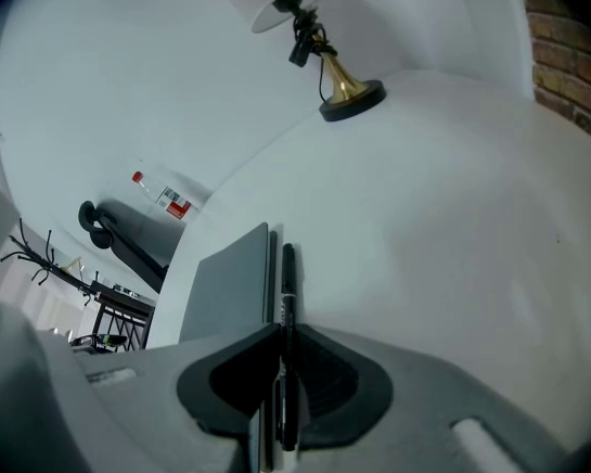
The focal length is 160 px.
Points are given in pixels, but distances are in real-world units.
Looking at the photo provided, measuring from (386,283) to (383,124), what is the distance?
0.210 metres

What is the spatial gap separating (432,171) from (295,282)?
0.148 m

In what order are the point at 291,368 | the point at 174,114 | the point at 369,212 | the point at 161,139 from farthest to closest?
the point at 161,139
the point at 174,114
the point at 369,212
the point at 291,368

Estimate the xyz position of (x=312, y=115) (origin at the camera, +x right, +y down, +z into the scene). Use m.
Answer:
(0.045, -0.302, 0.356)

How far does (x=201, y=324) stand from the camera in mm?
151

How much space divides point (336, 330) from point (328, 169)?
175 millimetres

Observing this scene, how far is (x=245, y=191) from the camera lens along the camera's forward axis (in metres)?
0.321

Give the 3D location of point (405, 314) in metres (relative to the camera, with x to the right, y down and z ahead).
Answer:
(0.062, 0.043, 0.078)

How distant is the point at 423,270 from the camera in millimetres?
84

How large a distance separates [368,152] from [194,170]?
0.506 metres

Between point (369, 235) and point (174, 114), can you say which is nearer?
point (369, 235)

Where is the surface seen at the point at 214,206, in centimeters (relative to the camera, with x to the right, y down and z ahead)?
(-22.1, -8.2, 41.4)

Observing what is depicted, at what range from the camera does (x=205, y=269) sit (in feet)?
0.702

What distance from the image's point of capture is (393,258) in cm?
9.9

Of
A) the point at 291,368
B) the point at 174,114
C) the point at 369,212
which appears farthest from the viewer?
the point at 174,114

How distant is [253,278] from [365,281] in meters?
0.096

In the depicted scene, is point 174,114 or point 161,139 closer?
point 174,114

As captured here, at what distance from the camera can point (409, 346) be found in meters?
0.067

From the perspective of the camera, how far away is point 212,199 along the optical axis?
1.565 ft

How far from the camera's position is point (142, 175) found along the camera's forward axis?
1.172ft

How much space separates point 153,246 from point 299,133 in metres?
0.908

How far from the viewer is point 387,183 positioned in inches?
5.18

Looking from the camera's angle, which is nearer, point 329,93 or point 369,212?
point 369,212
